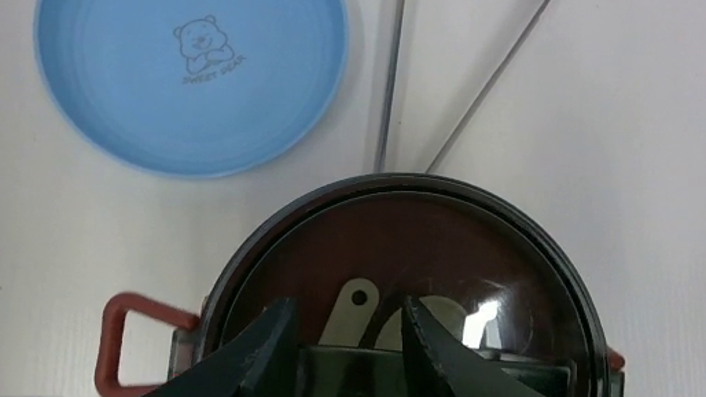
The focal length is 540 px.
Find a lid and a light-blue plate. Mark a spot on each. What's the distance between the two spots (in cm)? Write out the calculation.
Lid: pixel (368, 245), depth ≈ 18.9 cm
Light-blue plate: pixel (191, 29), depth ≈ 36.5 cm
Offset across the image ≈ 18.5 cm
Depth offset = 36.5 - 18.9 = 17.6 cm
Total distance = √(offset across the image² + depth offset²) = √(18.5² + 17.6²) = 25.5 cm
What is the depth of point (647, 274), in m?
0.380
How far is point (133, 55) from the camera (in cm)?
35.8
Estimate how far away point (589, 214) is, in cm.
38.0
